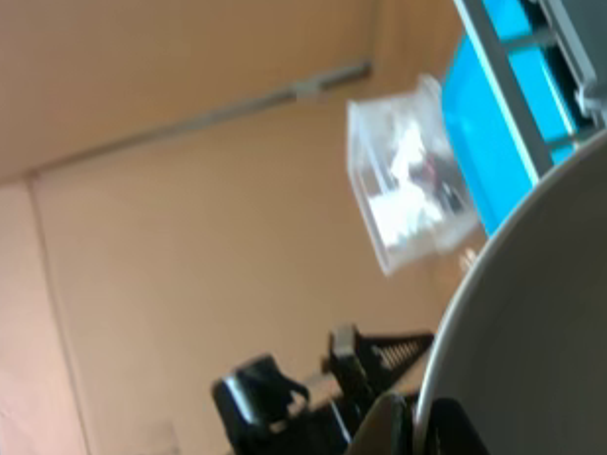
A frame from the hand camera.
Question: Tell me which of point x=378, y=40 and point x=122, y=304 sits nearer to the lens.
Answer: point x=378, y=40

Question: distance camera point x=44, y=379
(in meters)
Answer: 1.20 m

Question: How far does the camera sit from point x=18, y=406? (in meters)
Answer: 1.19 m

Question: In this picture, how far from the camera is point x=57, y=283? (in meters)
Answer: 1.21 m

Question: Looking at this photo, is point x=564, y=450 farther from the camera than point x=236, y=273? True or false?
Answer: false

Question: If you stretched a string from point x=378, y=40 straight to point x=236, y=273, how long would it be? (in meters)
Answer: 0.50 m

